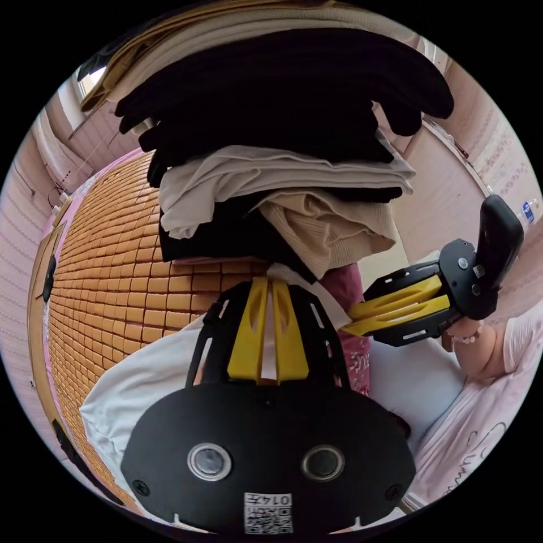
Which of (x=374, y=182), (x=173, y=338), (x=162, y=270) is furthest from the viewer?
(x=162, y=270)

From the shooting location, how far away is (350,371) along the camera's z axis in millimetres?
188

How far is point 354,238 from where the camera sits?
16.9cm

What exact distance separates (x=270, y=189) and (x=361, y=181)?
0.275 feet

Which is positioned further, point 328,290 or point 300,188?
point 328,290

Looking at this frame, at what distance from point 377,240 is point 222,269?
221 millimetres

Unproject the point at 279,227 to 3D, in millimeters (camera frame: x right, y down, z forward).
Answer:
(6, -48, 151)

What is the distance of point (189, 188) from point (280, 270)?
0.428 ft

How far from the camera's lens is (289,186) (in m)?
0.115

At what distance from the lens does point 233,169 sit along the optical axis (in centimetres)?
10.0

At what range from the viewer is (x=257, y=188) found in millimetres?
117

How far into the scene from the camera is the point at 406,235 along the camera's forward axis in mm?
857

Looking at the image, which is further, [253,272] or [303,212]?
[253,272]

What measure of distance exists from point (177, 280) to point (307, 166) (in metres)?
0.228

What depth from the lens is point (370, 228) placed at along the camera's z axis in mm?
154

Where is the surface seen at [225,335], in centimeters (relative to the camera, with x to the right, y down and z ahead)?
(-2.4, 2.9, 7.6)

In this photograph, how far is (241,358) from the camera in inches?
2.59

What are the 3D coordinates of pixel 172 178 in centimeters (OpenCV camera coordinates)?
(-9.1, -8.9, 11.1)

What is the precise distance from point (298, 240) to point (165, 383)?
26.4 cm

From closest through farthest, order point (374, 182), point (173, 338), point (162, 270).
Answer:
point (374, 182), point (173, 338), point (162, 270)

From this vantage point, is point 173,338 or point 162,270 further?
point 162,270

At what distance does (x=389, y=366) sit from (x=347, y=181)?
286 millimetres

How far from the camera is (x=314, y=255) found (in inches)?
6.00
